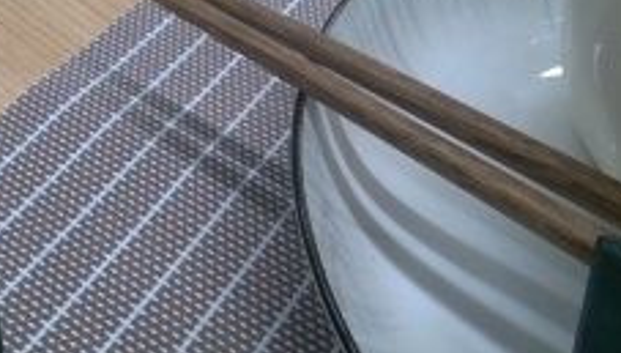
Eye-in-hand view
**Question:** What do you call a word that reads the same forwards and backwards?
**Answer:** A palindrome

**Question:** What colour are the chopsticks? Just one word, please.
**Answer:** Brown

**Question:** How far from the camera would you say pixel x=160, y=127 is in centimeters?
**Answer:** 14.9 centimeters or so.

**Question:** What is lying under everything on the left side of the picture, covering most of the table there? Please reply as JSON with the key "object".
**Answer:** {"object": "placemat"}

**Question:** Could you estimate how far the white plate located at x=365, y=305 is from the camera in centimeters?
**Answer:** Roughly 10.4 centimeters from the viewpoint.

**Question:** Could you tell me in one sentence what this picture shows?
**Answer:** A pair of wooden chopsticks rests across a white dish with a dark rim, which sits on a striped woven placemat on a table.

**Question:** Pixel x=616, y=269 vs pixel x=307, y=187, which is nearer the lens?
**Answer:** Should be pixel x=616, y=269.

